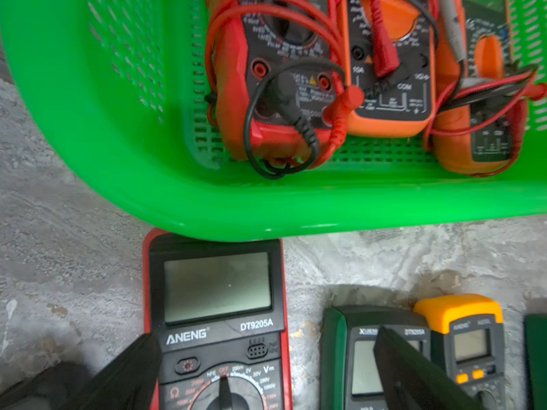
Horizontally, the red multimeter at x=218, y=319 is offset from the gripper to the left.
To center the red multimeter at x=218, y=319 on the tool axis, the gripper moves 2.8 centimeters to the left and 2.5 centimeters down.
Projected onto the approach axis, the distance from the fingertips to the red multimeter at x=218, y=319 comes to 2.9 centimeters.
